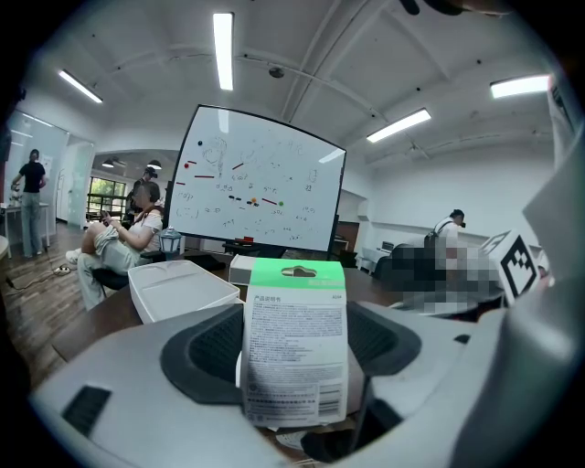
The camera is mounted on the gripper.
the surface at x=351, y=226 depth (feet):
14
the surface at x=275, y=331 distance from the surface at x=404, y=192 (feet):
13
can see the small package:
Yes
